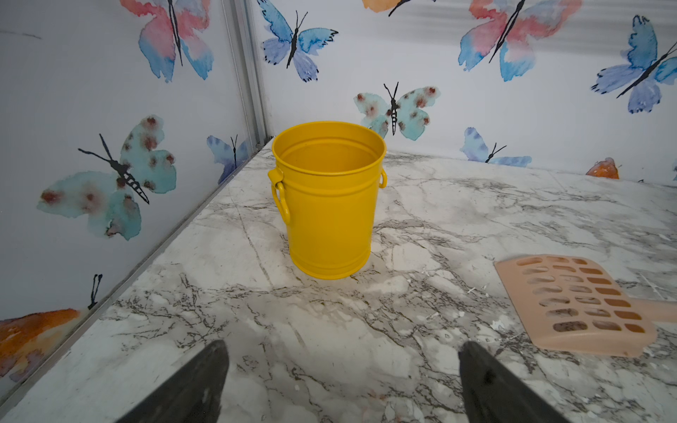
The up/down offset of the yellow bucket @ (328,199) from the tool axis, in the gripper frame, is 1.6 centimeters up.
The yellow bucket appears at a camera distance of 18.2 centimeters.
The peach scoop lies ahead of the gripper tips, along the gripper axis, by 8.4 centimeters.
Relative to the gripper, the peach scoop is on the right.
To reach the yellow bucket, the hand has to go left.
